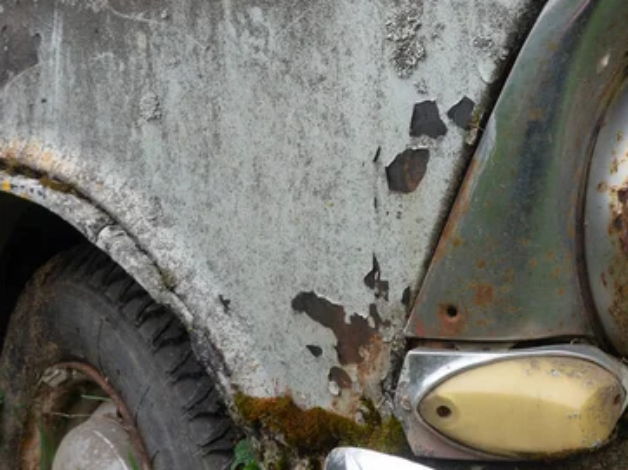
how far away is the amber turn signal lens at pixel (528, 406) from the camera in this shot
932 mm
